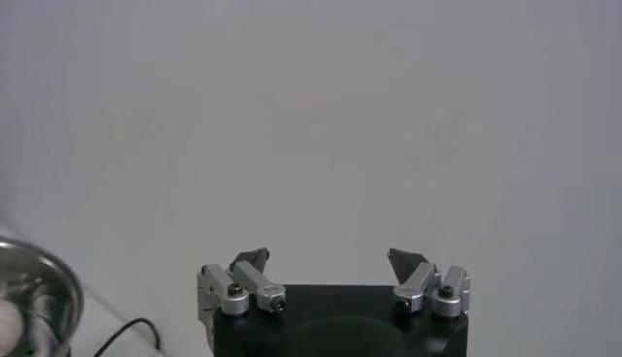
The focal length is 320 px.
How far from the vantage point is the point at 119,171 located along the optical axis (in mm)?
587

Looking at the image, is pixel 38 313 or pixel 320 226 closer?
pixel 38 313

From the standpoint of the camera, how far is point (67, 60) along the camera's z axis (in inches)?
25.42

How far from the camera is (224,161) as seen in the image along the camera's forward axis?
479mm

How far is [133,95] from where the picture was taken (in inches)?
21.78

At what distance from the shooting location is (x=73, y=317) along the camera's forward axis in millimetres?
292

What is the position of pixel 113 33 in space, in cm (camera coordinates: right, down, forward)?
(-37.0, -26.9, 58.0)

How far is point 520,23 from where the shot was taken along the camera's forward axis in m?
0.323

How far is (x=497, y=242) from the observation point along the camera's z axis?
13.67 inches

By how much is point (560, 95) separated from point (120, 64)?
2.185 feet

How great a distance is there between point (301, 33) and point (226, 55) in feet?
0.400

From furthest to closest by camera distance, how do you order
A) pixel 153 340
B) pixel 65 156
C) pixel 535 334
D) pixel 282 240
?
pixel 65 156
pixel 153 340
pixel 282 240
pixel 535 334

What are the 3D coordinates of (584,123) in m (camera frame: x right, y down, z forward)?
(0.266, -0.055, 0.310)

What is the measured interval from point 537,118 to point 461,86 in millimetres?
83

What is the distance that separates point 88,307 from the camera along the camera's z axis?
58.7 cm

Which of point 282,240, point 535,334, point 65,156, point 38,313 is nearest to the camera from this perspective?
point 38,313

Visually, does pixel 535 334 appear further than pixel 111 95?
No

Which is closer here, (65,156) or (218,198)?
(218,198)

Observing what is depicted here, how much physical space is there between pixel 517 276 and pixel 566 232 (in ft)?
0.219

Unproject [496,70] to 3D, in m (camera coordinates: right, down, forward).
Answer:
(0.192, -0.116, 0.335)

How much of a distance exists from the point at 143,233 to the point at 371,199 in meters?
0.417

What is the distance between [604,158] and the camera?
307 millimetres

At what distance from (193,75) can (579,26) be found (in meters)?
0.481
